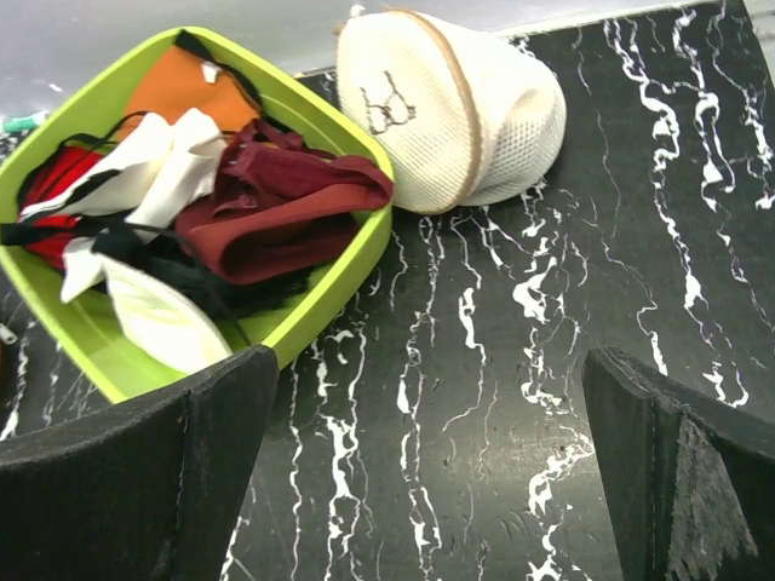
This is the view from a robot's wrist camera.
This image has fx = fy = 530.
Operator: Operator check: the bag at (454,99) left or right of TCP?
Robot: right
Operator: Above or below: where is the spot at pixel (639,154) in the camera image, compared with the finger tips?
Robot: above
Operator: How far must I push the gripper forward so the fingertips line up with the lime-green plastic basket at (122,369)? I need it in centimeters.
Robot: around 13.5cm
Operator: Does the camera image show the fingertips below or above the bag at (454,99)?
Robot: below
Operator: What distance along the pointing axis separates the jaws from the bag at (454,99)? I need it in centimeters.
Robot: around 24.6cm
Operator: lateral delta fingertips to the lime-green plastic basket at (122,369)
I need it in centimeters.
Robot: left by 24.7cm
